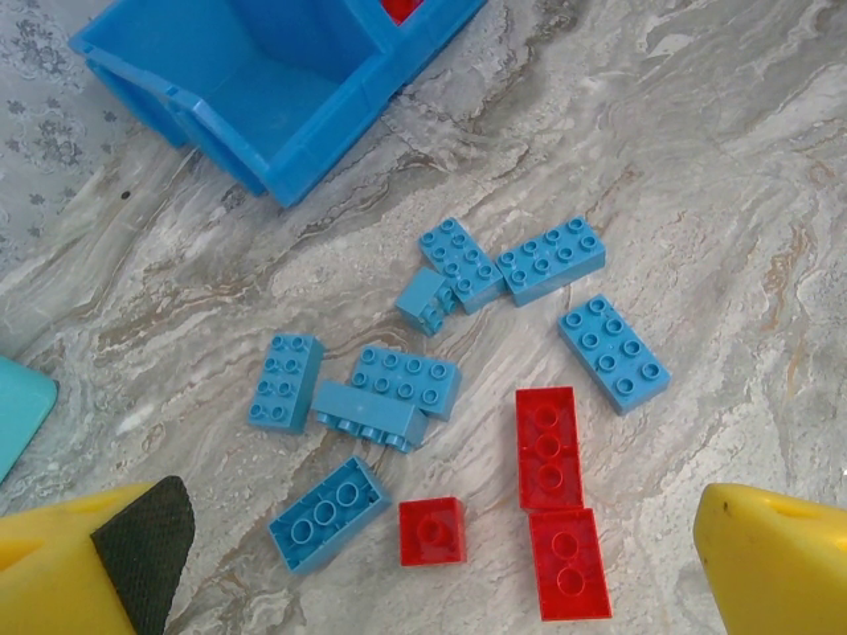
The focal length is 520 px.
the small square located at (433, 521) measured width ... 3.4 cm.
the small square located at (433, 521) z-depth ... 27.2 cm.
